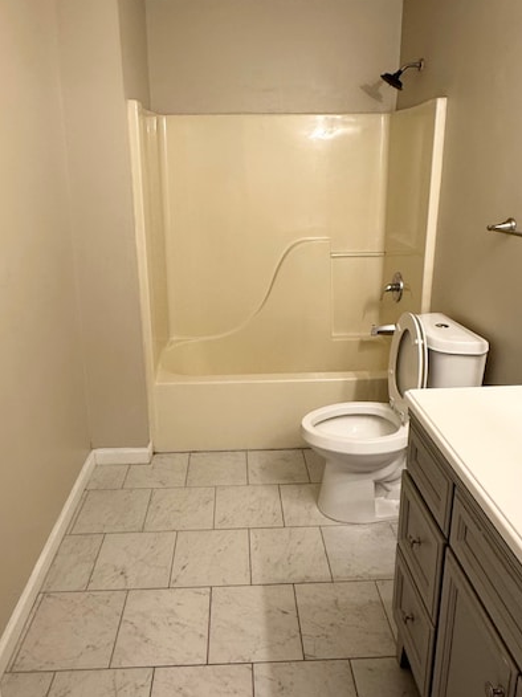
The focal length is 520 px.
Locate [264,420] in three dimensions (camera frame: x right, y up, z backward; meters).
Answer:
(0.02, -0.36, -2.76)

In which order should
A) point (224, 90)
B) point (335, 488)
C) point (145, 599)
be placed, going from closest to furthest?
point (145, 599), point (335, 488), point (224, 90)

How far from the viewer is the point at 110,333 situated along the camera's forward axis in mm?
2408

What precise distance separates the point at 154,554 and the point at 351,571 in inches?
29.3

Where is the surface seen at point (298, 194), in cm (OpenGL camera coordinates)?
(22, 90, -294)

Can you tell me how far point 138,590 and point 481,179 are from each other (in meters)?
1.90

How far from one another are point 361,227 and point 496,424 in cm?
198

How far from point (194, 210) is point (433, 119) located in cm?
138

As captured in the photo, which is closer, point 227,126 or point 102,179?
point 102,179

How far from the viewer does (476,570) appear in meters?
1.06

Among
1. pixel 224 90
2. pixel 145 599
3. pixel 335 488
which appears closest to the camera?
pixel 145 599

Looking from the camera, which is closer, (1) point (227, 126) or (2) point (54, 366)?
(2) point (54, 366)

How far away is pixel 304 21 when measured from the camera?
2.65 metres

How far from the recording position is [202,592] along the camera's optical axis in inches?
75.6

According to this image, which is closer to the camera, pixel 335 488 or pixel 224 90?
pixel 335 488

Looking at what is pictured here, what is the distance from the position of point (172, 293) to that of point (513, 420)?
2212 mm

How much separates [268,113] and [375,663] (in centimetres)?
253

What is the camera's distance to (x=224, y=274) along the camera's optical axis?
3064mm

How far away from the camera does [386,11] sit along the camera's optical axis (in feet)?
8.65

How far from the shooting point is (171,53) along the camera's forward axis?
106 inches

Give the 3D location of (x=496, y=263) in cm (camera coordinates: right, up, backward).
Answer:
(81, 30, -180)

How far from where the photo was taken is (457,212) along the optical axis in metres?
2.06

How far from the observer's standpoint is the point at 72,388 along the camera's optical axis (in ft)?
7.51
